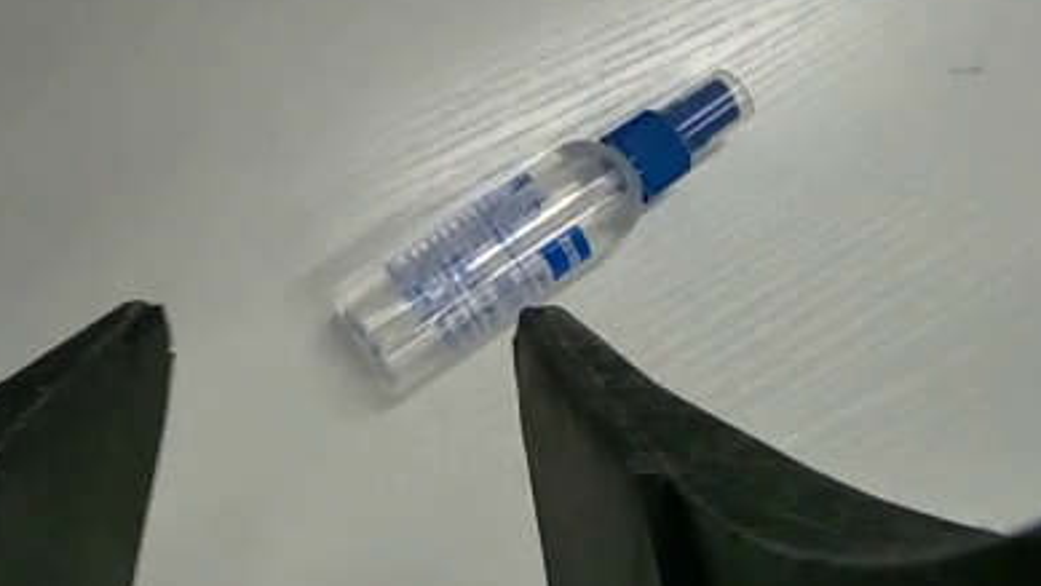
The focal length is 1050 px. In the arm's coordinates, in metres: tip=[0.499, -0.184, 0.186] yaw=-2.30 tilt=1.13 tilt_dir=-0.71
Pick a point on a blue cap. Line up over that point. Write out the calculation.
Blue cap: pixel (665, 140)
Where the gripper would land: (381, 395)
Offset right in the image ≈ 0.083 m
Offset up in the image ≈ 0.070 m
Image right, in the arm's axes = (cos(yaw), sin(yaw)) = (cos(-2.30), sin(-2.30)) = (-0.666, -0.746)
Image up, in the arm's axes = (-sin(yaw), cos(yaw)) = (0.746, -0.666)
Move = offset right × image right + offset up × image up = 0.083 × (-0.666, -0.746) + 0.070 × (0.746, -0.666) = (-0.003, -0.109) m
Target = tip + move = (0.499, -0.184) + (-0.003, -0.109) = (0.496, -0.293) m
Distance to move = √((-0.003)² + (-0.109)²) = 0.109 m
Lined up to begin with (within 0.02 m)? 0.109 ≥ 0.02, so no
